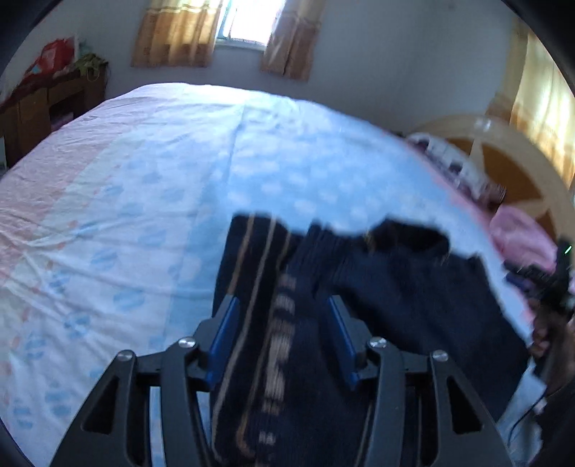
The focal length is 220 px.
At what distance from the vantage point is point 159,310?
152 millimetres

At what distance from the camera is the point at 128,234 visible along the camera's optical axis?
19.0 cm

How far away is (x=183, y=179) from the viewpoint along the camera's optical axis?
26.8 cm

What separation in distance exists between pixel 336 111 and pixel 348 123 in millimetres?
1138

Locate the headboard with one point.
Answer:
[510,158]

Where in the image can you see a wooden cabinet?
(43,107)

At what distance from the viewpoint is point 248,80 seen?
4.804ft

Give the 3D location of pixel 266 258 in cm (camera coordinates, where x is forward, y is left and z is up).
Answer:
(17.2, 1.1, -1.0)

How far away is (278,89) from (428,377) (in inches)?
80.66

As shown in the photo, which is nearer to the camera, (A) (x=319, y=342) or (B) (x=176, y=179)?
(A) (x=319, y=342)

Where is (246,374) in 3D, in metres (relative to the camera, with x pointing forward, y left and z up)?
(0.114, 0.021, -0.077)

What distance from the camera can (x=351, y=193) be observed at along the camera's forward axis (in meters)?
0.360

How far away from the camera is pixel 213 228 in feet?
0.726

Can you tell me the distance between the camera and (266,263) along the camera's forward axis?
17.1cm

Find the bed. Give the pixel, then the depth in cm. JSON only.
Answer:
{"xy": [143, 187], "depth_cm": 24.1}

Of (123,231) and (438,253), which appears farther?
(438,253)

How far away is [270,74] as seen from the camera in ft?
4.759

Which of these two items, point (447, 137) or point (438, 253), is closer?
point (438, 253)

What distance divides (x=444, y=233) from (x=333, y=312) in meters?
0.279

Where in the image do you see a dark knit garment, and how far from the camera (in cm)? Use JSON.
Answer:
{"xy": [413, 287], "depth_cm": 20.6}

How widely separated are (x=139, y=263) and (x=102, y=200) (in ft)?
0.404
